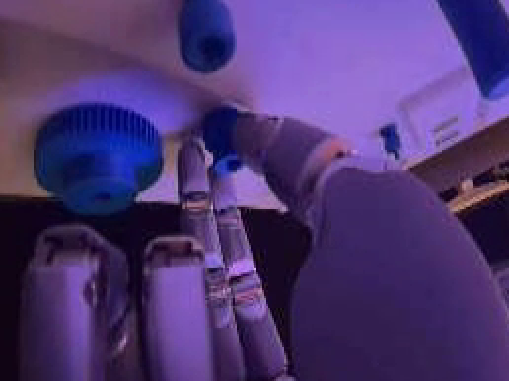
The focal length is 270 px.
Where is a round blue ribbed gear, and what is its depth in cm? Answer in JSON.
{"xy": [97, 152], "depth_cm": 9.0}
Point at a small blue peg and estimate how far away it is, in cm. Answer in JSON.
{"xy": [219, 125], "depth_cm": 11.9}
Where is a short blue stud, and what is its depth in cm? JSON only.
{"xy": [204, 26], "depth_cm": 5.1}
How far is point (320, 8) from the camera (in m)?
0.077
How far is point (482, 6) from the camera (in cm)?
5.3
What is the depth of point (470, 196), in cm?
138.3
